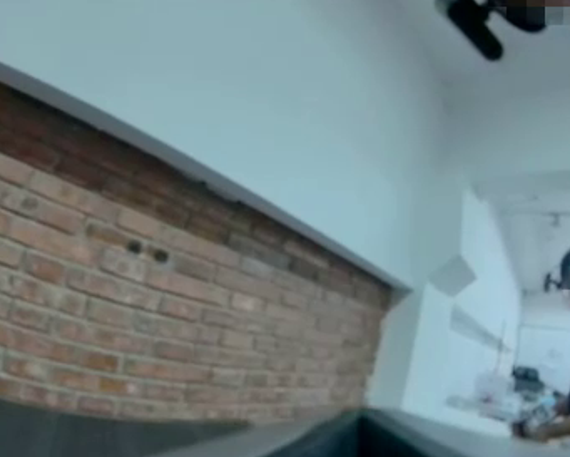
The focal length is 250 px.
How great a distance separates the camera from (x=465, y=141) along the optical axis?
1.321 meters

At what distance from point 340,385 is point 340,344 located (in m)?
0.191

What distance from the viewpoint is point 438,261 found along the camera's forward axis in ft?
3.380

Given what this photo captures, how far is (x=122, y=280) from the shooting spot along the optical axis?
23.38 inches

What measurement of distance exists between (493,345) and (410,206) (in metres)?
2.789

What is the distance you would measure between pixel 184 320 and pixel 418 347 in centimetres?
99.3

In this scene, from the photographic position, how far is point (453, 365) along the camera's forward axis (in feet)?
5.413

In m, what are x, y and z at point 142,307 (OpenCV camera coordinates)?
(-0.365, 0.179, 0.607)

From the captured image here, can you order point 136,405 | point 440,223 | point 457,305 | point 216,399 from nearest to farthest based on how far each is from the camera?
point 136,405
point 216,399
point 440,223
point 457,305

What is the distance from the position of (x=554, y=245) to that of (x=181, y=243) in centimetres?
456.3

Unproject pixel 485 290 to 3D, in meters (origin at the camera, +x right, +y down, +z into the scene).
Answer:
(1.926, 0.534, 1.879)

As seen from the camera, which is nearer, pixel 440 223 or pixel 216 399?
pixel 216 399

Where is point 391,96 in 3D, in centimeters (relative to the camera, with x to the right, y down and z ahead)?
(48.2, -67.4, 113.9)

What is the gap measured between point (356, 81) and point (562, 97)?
1274 mm

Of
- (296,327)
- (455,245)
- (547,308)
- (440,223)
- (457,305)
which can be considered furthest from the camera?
(547,308)

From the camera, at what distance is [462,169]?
1158 mm

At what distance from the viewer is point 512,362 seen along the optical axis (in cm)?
229.1

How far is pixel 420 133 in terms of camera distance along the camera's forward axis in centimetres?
128.0

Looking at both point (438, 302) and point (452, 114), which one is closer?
point (438, 302)

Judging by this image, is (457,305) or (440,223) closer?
(440,223)

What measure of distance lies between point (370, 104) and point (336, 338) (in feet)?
3.289

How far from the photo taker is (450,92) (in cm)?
160.0

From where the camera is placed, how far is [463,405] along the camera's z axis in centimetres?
141.3
